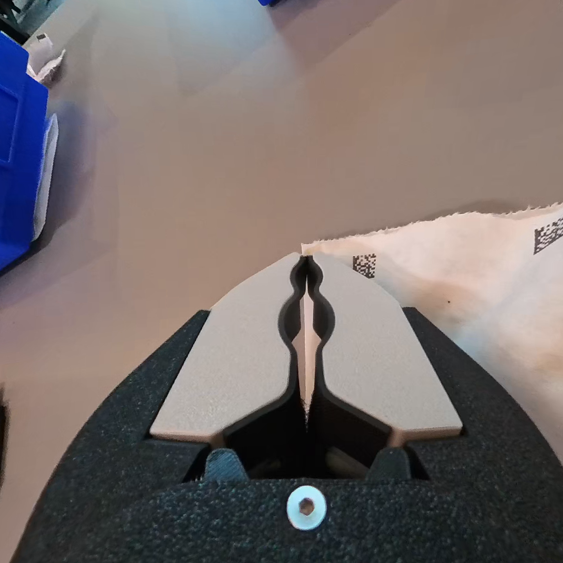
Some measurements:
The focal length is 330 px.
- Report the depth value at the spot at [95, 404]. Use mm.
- 208 millimetres
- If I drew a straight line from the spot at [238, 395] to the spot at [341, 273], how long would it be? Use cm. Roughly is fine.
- 6 centimetres
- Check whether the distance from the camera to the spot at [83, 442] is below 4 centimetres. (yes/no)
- No
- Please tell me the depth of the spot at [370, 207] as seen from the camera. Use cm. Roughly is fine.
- 14 centimetres
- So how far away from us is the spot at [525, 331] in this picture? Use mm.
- 97 millimetres
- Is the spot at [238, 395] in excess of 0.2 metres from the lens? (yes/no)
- No
